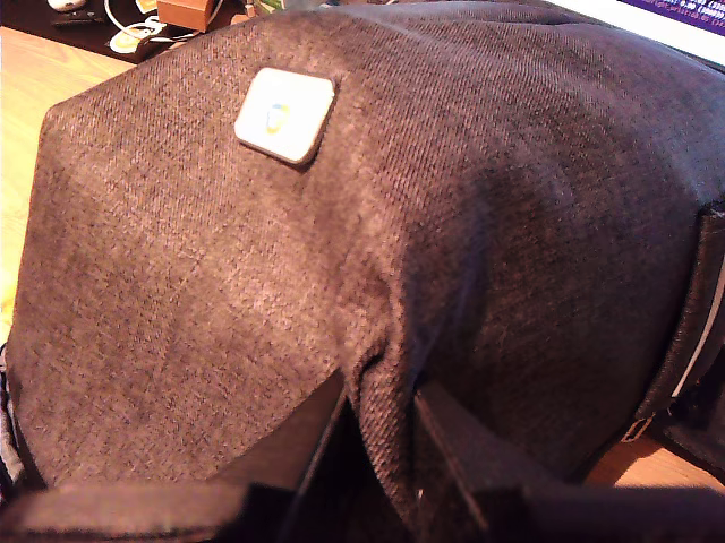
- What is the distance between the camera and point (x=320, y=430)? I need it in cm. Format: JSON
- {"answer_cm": 9.4}
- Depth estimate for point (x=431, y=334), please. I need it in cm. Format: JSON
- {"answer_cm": 12.4}
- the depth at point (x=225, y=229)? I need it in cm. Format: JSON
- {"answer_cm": 15.4}
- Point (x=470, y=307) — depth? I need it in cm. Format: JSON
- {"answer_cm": 13.5}
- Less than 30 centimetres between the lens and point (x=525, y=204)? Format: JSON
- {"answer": true}
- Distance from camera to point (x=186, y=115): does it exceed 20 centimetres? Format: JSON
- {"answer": false}
